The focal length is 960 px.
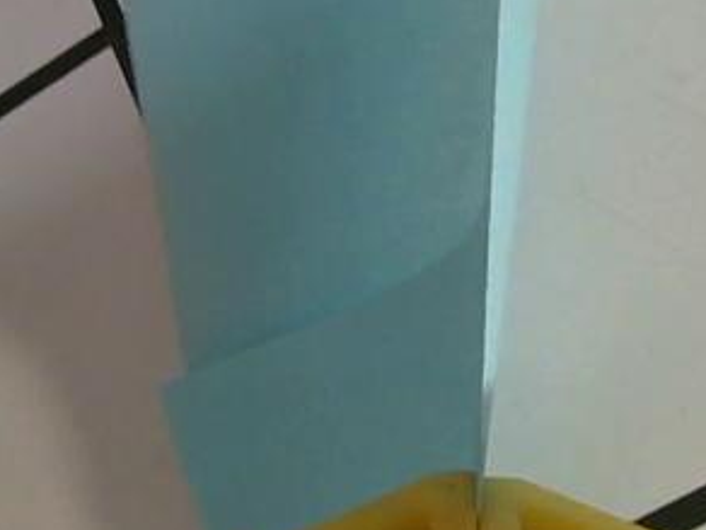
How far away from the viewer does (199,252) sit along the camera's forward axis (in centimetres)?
14.2

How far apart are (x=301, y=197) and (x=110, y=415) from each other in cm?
4.2

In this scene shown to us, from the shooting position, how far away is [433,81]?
0.430 feet

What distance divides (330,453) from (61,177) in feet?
0.199

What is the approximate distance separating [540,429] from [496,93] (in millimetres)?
45

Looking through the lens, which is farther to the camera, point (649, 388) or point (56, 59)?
point (56, 59)

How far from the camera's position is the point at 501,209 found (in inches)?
4.97

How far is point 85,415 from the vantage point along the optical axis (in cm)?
14.7

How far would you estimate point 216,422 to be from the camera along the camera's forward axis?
0.455ft

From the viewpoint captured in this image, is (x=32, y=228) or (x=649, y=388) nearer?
(x=649, y=388)

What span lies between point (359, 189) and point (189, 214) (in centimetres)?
2.7

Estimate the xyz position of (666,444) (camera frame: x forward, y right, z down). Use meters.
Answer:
(0.116, 0.038, 0.022)

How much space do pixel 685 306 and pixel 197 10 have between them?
3.32 inches

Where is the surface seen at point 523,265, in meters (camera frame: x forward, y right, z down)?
(0.124, 0.022, 0.000)

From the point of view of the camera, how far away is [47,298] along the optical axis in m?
0.151

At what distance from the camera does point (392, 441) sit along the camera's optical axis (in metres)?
0.129

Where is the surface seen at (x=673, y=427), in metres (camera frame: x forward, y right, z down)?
(0.115, 0.039, 0.020)

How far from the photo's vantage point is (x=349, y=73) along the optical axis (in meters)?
0.136

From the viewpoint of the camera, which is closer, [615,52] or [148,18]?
[615,52]

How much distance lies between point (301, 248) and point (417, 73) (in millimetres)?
29

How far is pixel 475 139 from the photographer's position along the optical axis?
0.420 feet
